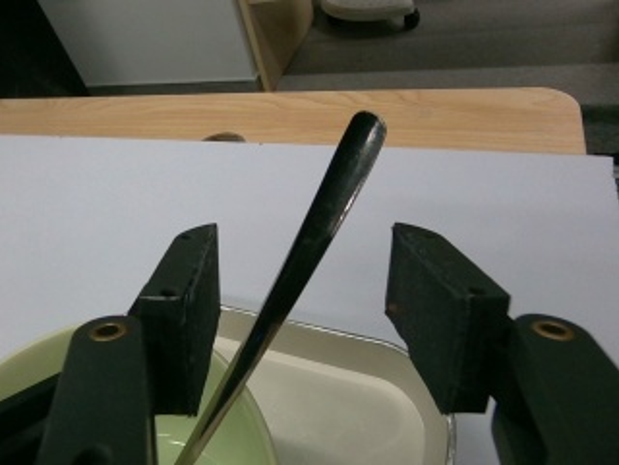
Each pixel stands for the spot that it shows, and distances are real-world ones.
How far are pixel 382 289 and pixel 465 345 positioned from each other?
12.6cm

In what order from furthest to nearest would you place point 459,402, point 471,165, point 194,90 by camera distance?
point 194,90 > point 471,165 > point 459,402

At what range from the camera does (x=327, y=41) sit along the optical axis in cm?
167.5

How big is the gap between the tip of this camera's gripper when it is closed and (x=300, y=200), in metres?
0.136

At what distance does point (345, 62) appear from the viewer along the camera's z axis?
1.544 meters

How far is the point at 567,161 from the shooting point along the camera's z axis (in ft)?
0.758

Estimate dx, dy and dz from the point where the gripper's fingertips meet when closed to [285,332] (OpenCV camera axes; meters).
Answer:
(-0.009, 0.036, 0.065)

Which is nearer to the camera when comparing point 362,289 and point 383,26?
point 362,289

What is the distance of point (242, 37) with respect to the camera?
1332 millimetres

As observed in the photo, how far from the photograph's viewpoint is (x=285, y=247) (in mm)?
225

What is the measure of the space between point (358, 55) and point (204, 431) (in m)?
1.636

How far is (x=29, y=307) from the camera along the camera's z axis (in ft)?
0.750

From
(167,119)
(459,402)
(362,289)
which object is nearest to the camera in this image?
(459,402)

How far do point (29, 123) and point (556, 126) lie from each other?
0.488 meters

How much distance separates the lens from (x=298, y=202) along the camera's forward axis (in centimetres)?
24.6

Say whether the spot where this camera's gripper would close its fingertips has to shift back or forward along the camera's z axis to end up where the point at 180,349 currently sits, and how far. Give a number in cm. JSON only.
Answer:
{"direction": "back", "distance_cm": 4.4}

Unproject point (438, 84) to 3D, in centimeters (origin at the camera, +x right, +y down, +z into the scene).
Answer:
(39.6, -46.1, 134.6)

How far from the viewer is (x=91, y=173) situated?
1.006ft

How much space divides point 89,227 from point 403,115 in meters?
0.235

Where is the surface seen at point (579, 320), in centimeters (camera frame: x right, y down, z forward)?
(10.5, 3.5, 17.5)

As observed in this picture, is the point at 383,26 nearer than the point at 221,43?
No

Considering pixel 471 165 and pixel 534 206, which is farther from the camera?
pixel 471 165

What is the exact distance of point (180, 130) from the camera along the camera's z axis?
362mm

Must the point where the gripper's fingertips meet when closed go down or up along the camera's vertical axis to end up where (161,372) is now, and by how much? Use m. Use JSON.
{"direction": "down", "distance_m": 0.018}

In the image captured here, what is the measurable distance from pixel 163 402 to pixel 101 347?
1.8cm

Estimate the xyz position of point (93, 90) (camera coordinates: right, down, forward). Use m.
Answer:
(-0.873, -0.576, 1.616)

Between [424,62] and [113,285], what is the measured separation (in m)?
1.441
